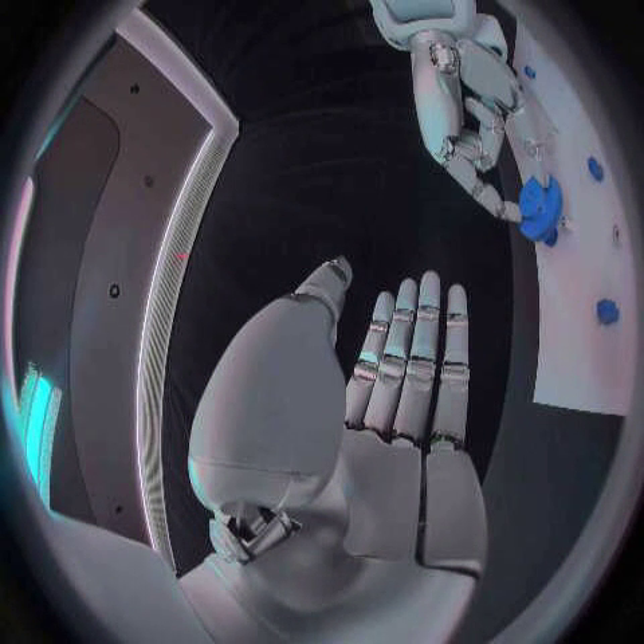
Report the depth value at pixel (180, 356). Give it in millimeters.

about 815 millimetres

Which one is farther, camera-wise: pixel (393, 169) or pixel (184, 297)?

pixel (184, 297)

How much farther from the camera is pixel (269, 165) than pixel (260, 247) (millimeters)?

about 121 millimetres

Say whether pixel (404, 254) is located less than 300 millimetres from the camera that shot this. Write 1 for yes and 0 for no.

0

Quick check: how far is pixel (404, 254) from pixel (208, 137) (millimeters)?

about 1521 millimetres

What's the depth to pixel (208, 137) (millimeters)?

about 940 millimetres

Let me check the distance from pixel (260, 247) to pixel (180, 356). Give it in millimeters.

about 660 millimetres

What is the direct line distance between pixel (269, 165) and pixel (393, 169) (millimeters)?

about 674 millimetres

